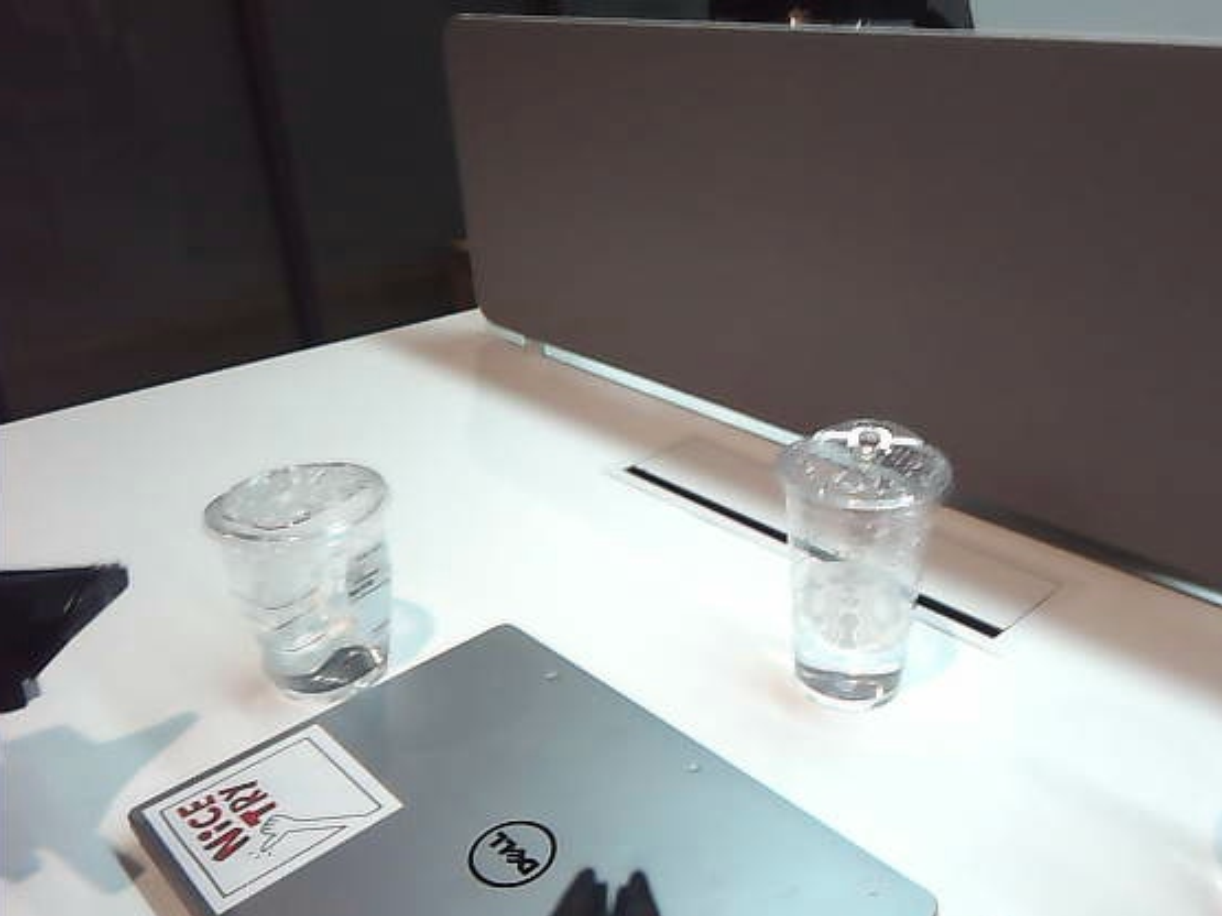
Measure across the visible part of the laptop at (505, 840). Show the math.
Real size ≈ 33.2 cm
Endpoints: (142, 843), (840, 838)
Size in the image = √((840 − 142)² + (843 − 838)²) = 698 px
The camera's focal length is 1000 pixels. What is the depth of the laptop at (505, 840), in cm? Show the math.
Distance = focal length × real size / size in the image = 1000 × 33.2 / 698 = 47.6 cm
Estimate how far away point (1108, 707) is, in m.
0.590
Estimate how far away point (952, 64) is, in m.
0.657
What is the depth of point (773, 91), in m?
0.768
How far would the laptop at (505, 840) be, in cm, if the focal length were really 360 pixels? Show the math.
Distance = focal length × real size / size in the image = 360 × 33.2 / 698 = 17.1 cm
